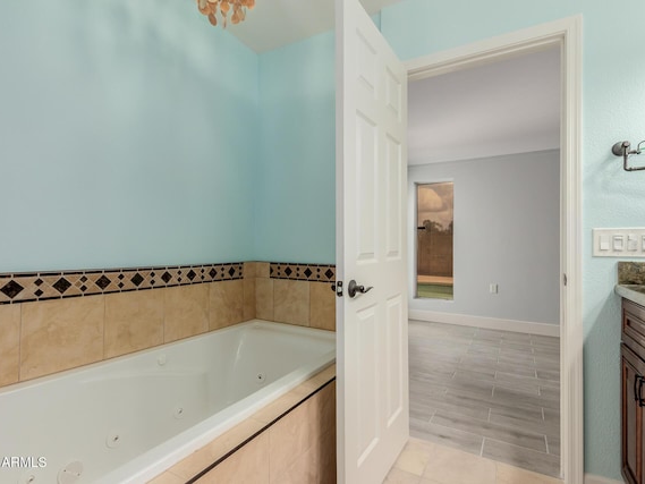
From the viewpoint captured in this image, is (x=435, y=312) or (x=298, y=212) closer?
(x=298, y=212)

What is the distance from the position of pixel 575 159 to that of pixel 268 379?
2000 millimetres

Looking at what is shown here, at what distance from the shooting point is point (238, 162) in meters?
2.33

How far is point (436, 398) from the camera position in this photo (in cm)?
242

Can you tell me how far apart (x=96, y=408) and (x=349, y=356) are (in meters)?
1.12

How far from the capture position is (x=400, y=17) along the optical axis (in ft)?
6.27

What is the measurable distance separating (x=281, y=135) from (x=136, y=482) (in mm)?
2078

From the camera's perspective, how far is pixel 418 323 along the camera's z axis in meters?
4.75

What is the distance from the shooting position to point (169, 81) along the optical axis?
6.17 feet

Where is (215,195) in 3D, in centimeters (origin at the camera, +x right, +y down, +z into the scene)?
(-69, -30, 216)

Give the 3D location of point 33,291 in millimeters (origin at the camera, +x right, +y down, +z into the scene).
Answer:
(-1166, 201, 1365)

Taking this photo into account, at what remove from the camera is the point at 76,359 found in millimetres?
1477

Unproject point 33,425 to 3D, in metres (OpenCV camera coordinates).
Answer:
(-1.08, 0.69, 1.26)

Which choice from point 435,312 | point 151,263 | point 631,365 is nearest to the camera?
point 631,365

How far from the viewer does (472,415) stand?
218 cm

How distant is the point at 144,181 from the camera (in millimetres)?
1756

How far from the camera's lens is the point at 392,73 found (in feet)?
5.42

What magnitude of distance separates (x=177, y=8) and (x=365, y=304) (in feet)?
6.46

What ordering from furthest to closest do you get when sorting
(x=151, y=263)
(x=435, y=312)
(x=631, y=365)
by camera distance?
1. (x=435, y=312)
2. (x=151, y=263)
3. (x=631, y=365)

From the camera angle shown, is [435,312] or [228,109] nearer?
[228,109]

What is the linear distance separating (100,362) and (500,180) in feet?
15.3

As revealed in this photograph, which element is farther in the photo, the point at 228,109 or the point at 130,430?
the point at 228,109

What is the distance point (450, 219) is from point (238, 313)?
12.8ft
